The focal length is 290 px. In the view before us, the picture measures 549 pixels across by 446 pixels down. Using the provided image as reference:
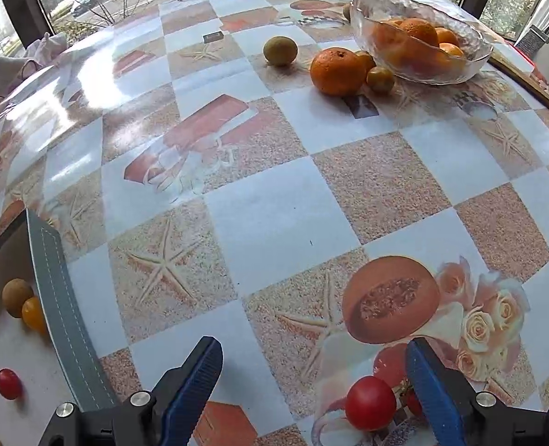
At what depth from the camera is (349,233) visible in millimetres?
144

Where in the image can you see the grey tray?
(53, 281)

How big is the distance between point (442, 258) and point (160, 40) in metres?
0.344

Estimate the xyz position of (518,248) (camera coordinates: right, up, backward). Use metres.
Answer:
(0.152, -0.010, -0.133)

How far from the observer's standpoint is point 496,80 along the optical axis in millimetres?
215

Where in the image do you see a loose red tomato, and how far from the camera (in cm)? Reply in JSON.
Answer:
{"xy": [369, 403], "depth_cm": 9.2}

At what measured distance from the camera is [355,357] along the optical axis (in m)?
0.117

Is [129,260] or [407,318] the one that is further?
[129,260]

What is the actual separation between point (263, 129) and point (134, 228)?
0.100m

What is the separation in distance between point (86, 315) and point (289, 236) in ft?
0.413

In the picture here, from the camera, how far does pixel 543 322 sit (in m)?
0.110

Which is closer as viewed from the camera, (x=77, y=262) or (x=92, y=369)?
(x=92, y=369)

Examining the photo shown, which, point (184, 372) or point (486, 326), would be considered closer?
point (184, 372)

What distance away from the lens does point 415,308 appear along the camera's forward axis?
124mm

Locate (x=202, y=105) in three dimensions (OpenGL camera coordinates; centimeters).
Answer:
(-5.4, 8.7, -19.6)

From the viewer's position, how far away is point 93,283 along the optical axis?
0.469 feet

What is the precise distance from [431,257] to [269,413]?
11.4 cm

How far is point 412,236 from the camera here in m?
0.141

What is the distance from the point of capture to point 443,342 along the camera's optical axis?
0.115m
